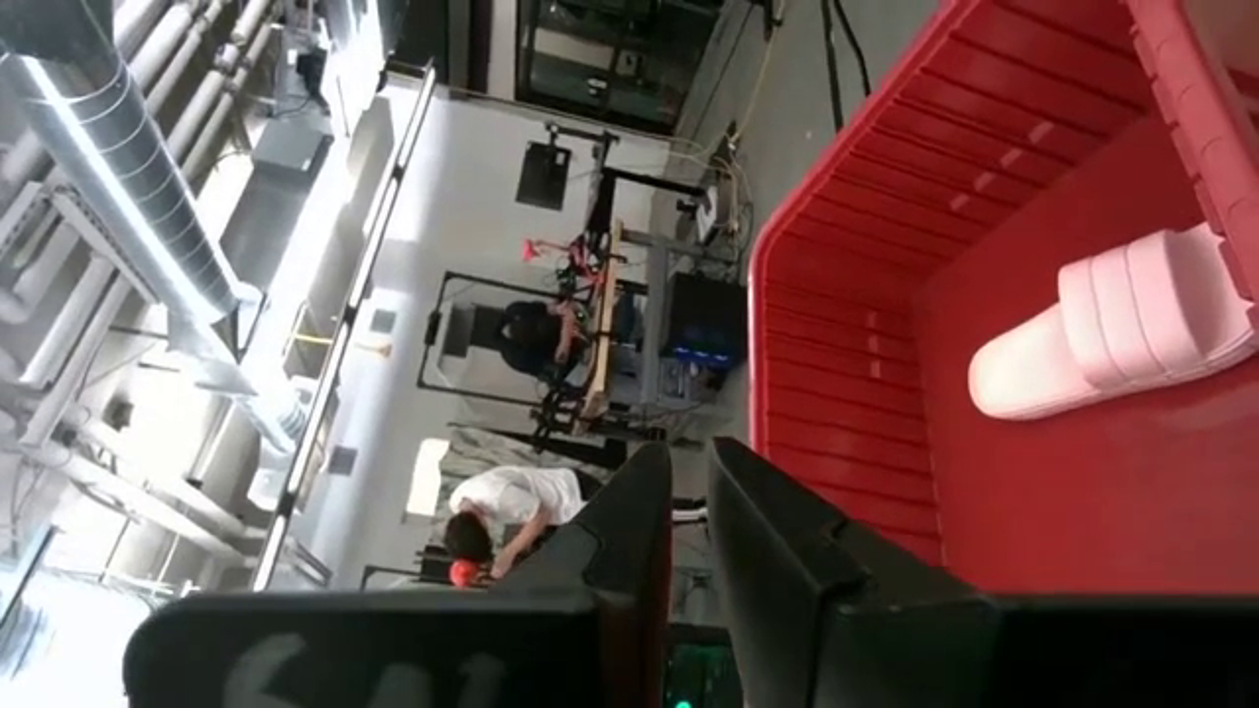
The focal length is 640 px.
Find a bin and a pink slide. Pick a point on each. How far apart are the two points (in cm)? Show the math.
Bin: pixel (1051, 138), depth ≈ 55.0 cm
Pink slide: pixel (1147, 327), depth ≈ 42.7 cm
Gap in the image plane ≈ 17.2 cm
Depth gap = 55.0 − 42.7 = 12.3 cm
Total distance = √(gap in the image plane² + depth gap²) = √(17.2² + 12.3²) = 21.1 cm
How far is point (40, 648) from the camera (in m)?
2.17
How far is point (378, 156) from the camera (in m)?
4.76
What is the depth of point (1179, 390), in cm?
44.8
